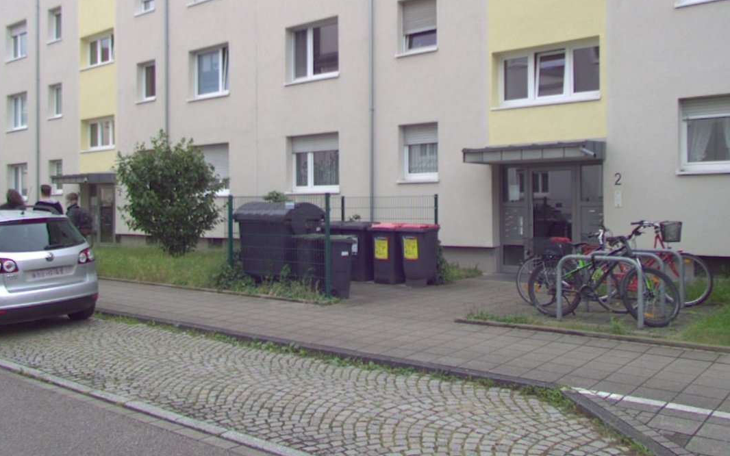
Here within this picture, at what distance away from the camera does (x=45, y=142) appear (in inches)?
968

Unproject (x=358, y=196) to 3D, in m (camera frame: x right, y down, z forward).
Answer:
(-0.16, -0.71, 15.79)

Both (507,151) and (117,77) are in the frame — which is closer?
(507,151)

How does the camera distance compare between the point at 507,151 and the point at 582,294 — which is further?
the point at 507,151

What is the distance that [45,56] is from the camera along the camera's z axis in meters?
24.5

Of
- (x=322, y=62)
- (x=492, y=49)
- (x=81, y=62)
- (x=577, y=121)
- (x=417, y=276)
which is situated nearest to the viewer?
(x=417, y=276)

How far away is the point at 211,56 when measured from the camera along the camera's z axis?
761 inches

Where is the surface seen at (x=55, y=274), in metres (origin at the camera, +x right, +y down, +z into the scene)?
(-3.96, 0.57, 8.57)

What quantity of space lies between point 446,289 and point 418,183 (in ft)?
11.9

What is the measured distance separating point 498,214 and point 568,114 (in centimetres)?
237

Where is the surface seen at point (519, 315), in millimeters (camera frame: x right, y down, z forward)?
(1945, 1074, 8837)

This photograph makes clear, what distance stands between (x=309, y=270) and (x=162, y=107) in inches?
470

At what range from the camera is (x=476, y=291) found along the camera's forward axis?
1153cm

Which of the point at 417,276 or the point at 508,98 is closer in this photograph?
the point at 417,276

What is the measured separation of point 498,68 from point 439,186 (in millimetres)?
2636

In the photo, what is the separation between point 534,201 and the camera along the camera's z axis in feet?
44.6

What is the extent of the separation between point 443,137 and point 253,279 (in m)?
5.30

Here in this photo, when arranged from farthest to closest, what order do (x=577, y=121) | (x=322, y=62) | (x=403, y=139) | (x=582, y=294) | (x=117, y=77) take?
(x=117, y=77) > (x=322, y=62) > (x=403, y=139) > (x=577, y=121) > (x=582, y=294)

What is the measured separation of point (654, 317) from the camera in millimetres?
7970

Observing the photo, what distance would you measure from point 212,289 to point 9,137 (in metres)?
19.7

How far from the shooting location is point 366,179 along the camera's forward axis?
1565 centimetres

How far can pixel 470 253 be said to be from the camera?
14336mm

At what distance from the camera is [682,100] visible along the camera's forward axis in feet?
38.6
